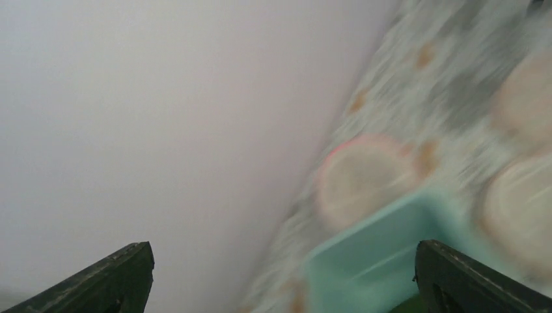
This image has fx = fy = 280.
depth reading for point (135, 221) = 19.8 inches.
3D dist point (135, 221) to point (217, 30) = 14.9 inches.
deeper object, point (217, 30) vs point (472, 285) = Point (217, 30).
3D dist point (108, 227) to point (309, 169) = 17.9 inches.
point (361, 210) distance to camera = 17.8 inches.
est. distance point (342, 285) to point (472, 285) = 16.4 inches.
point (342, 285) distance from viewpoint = 17.3 inches.
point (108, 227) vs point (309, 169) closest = Point (108, 227).
